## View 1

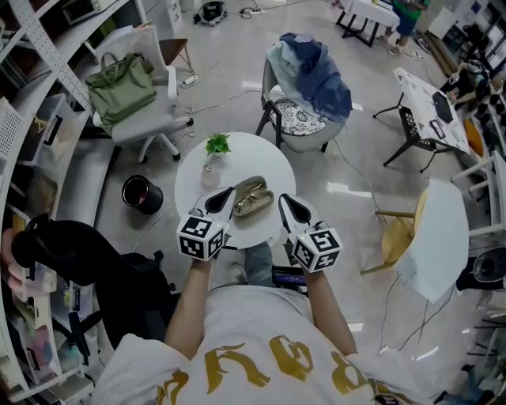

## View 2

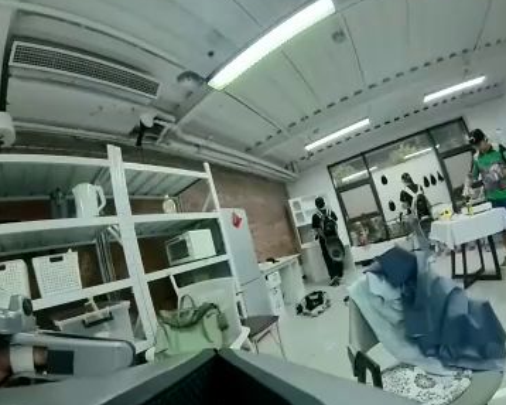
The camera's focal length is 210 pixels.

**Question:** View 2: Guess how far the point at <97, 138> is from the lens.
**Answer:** Approx. 6.1 ft

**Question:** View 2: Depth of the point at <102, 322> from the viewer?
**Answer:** Approx. 2.7 ft

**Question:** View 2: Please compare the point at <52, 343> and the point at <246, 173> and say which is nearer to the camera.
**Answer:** The point at <52, 343>

